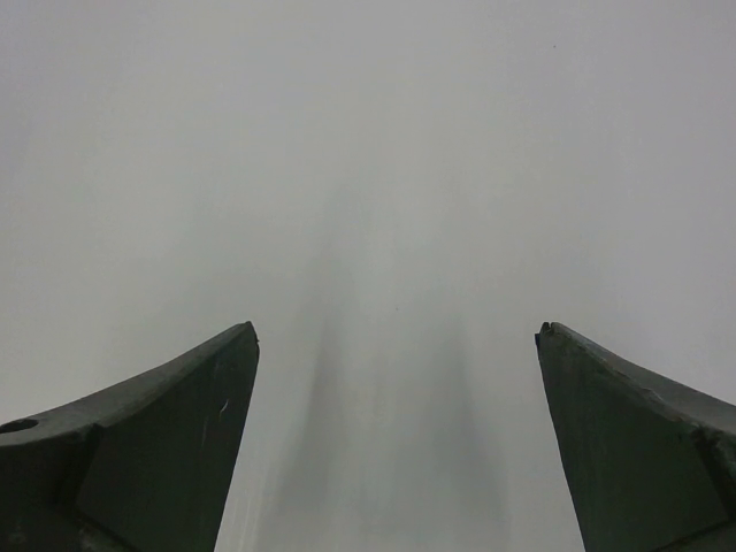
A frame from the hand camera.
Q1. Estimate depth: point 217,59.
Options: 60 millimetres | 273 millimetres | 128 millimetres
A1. 273 millimetres

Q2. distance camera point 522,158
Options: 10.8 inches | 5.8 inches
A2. 10.8 inches

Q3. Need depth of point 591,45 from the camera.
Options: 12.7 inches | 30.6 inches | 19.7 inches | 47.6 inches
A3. 12.7 inches

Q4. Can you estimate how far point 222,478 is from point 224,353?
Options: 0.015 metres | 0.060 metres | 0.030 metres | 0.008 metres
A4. 0.030 metres

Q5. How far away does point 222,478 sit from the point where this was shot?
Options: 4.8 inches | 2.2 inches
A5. 4.8 inches

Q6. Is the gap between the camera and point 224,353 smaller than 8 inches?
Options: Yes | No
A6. Yes

